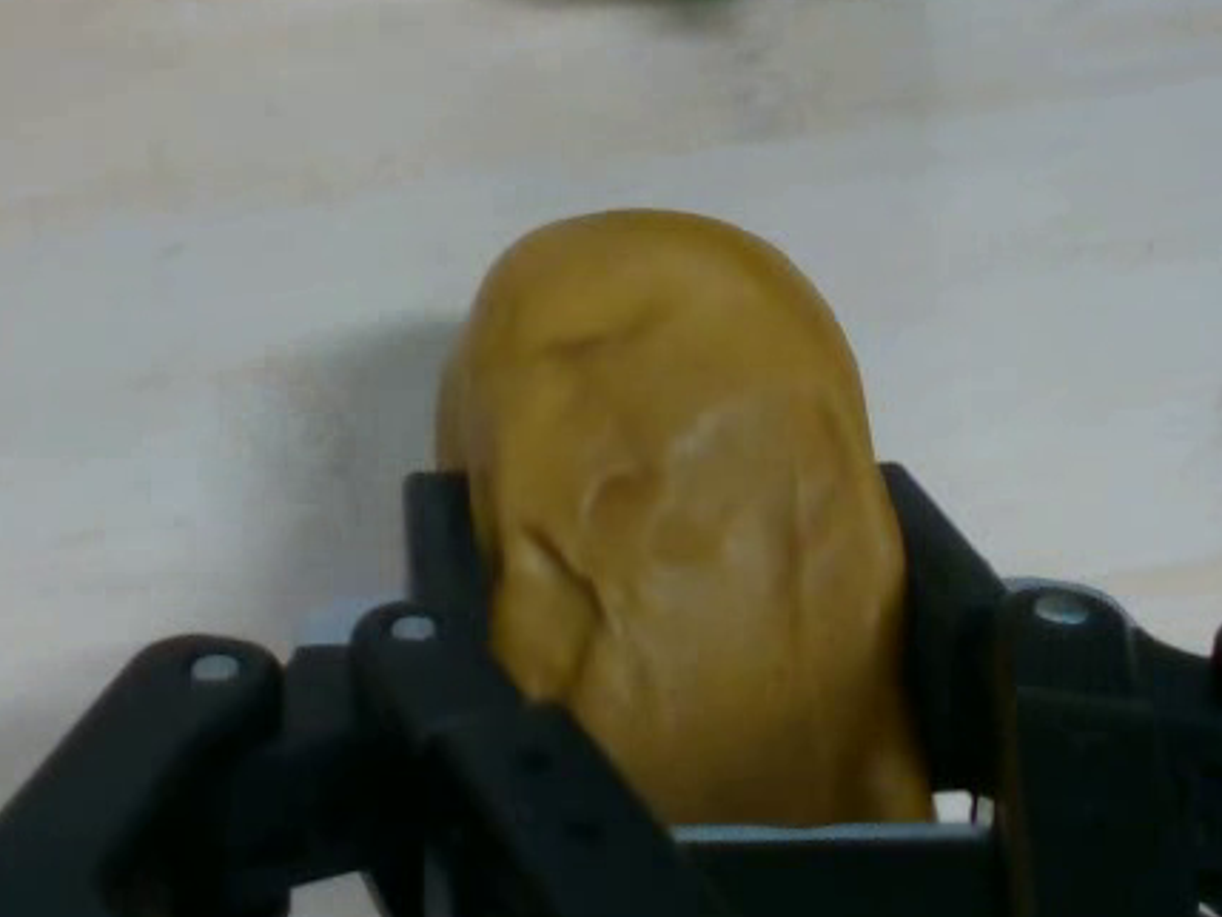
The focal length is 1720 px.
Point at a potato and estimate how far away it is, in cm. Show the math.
Position in the image: (690, 511)
Endpoints: (490, 583), (884, 483)
Span in pixels = √((884 − 490)² + (583 − 483)²) = 406 px
True span ≈ 4.0 cm
Distance from the camera = focal length × true span / span in pixels = 1720 × 4.0 / 406 = 16.9 cm
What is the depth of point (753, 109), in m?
0.254
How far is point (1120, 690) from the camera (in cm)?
12.9
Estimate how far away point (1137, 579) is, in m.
0.236
